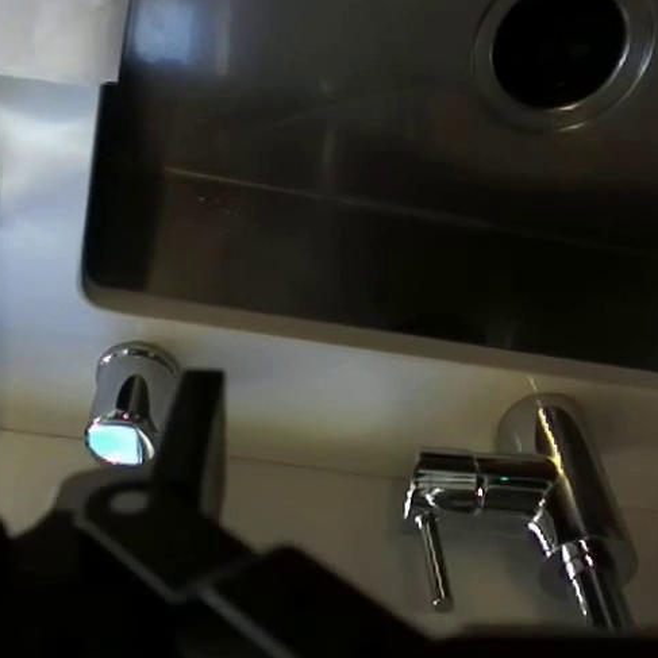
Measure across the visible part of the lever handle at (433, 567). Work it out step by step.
Actual span ≈ 5.2 cm
Edges: (421, 510), (442, 610)
Span in pixels = sqrt((442 - 421)^2 + (610 - 510)^2) = 102 px
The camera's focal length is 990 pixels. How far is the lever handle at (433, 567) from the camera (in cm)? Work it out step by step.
Depth = focal length * actual span / span in pixels = 990 * 5.2 / 102 = 50.5 cm
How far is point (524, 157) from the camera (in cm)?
69.6
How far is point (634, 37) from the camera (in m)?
0.647
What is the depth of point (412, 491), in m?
0.526
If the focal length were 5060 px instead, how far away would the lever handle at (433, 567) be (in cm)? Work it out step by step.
Depth = focal length * actual span / span in pixels = 5060 * 5.2 / 102 = 258.0 cm
